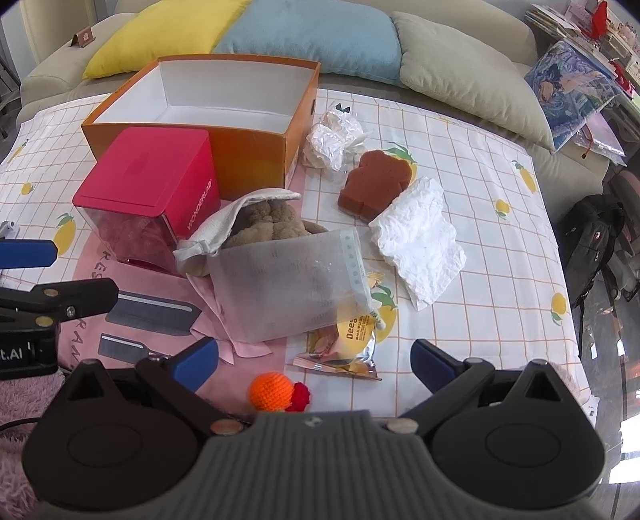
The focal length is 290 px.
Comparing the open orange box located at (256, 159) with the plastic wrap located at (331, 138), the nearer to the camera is the open orange box.
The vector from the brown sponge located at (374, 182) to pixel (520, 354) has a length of 30.8 cm.
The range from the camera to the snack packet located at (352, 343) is 27.3 cm.
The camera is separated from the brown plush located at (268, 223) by 27.4 cm.
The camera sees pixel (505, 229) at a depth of 42.2 cm.
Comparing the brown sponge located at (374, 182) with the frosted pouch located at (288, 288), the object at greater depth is the brown sponge.
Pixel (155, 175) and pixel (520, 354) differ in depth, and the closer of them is pixel (155, 175).
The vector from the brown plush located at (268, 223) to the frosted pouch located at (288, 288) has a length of 6.6 cm.
